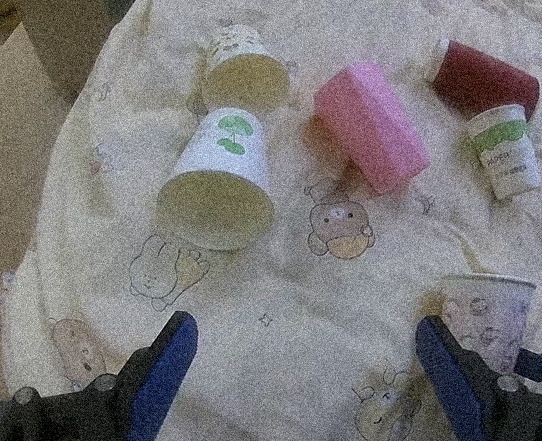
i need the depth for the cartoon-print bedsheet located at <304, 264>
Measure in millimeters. ~219 millimeters.
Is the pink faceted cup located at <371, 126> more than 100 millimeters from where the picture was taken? Yes.
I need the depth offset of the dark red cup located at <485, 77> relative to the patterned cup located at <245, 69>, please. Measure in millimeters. ~34 millimeters.
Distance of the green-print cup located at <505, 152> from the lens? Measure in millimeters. ~232 millimeters.
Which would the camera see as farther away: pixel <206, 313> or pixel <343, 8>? Pixel <343, 8>.
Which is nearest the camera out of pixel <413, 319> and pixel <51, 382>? Pixel <51, 382>.
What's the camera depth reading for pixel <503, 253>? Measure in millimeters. ~233 millimeters.
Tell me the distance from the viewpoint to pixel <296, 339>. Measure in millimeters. ~182 millimeters.
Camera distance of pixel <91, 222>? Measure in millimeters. ~181 millimeters.
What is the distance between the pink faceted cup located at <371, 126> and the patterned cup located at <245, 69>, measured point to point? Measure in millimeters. ~104 millimeters.
